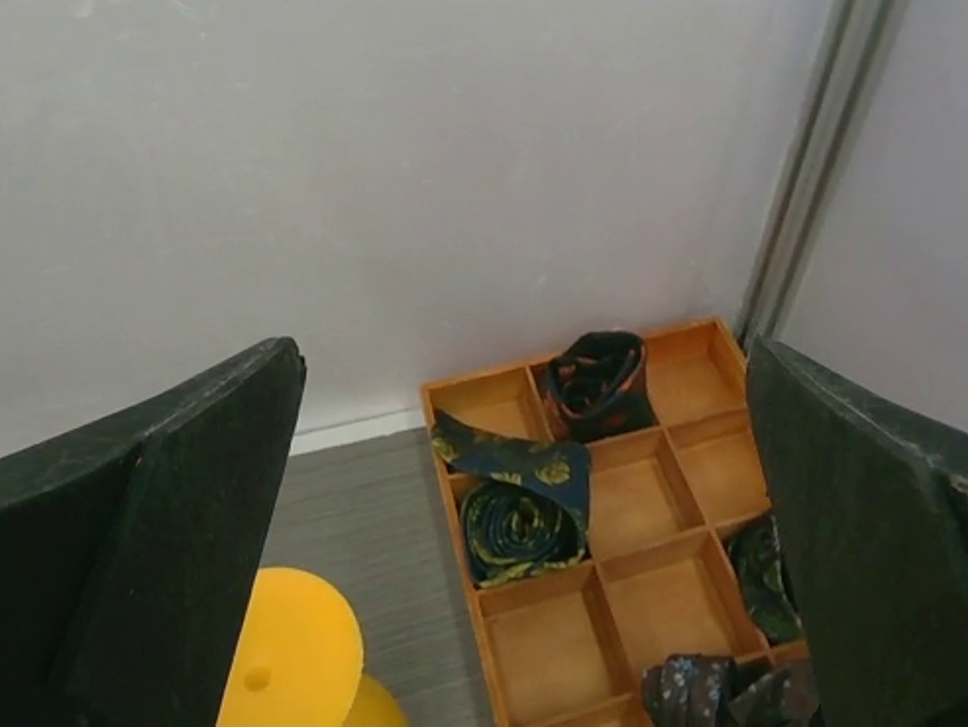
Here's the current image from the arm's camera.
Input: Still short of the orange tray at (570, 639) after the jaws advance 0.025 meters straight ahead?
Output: Yes
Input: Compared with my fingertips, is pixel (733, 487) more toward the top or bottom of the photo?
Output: Bottom
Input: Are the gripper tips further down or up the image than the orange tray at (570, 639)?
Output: Up
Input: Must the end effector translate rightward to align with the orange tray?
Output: Yes
